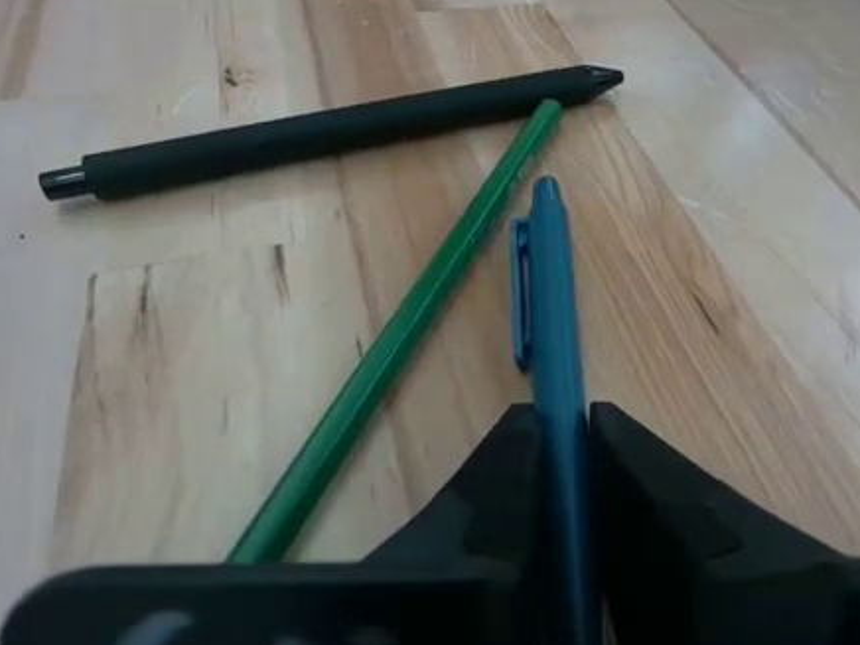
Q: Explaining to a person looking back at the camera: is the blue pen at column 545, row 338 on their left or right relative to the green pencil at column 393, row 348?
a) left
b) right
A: a
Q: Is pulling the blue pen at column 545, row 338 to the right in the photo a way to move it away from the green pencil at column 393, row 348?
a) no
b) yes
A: b
